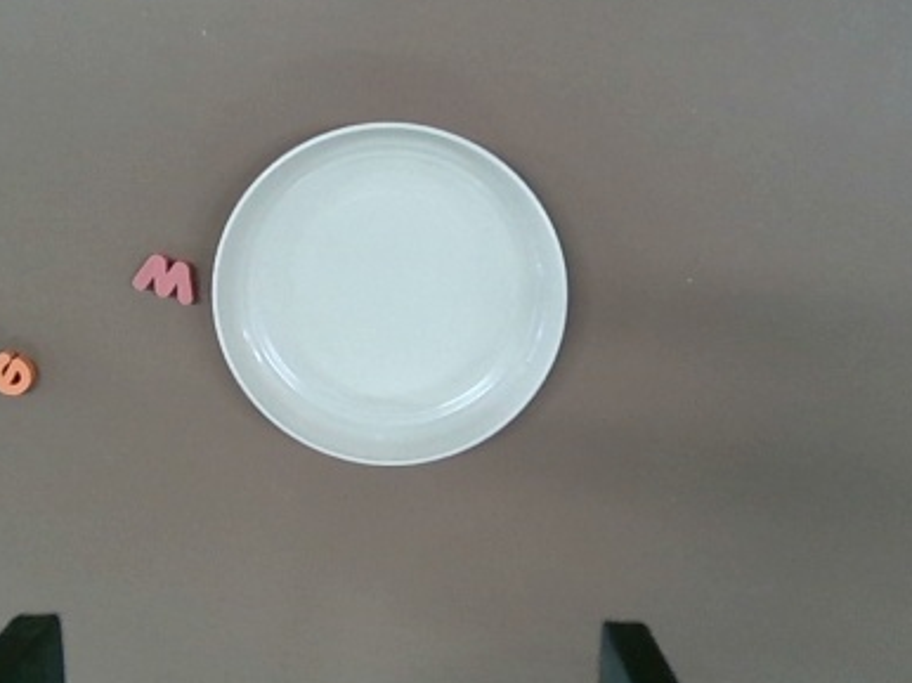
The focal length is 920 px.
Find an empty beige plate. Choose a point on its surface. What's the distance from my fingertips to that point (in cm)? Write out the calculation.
Where the fingertips would meet: at (340, 641), depth ≈ 16.4 cm
Empty beige plate: at (393, 294), depth ≈ 53.0 cm
Forward = object depth - fingertip depth = 53.0 - 16.4 = 36.6 cm
Right of the fingertips ≈ 0.7 cm
Down from the fingertips ≈ -6.8 cm
Distance = √(forward² + right² + down²) = √(36.6² + 0.7² + (-6.8)²) = 37.2 cm
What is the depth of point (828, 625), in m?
0.59
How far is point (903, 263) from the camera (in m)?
0.52
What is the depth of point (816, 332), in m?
0.54
